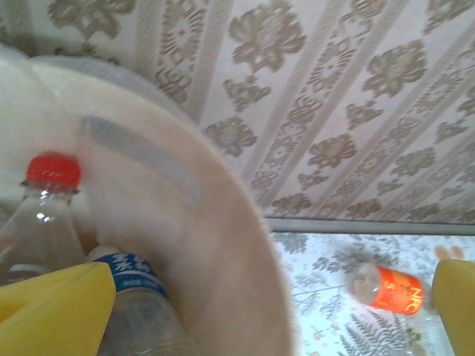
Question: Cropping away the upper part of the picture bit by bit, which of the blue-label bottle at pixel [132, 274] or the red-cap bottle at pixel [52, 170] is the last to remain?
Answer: the blue-label bottle

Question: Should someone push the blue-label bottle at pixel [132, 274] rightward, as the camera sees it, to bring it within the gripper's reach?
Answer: yes

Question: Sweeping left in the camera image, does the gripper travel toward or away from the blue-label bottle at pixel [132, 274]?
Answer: toward

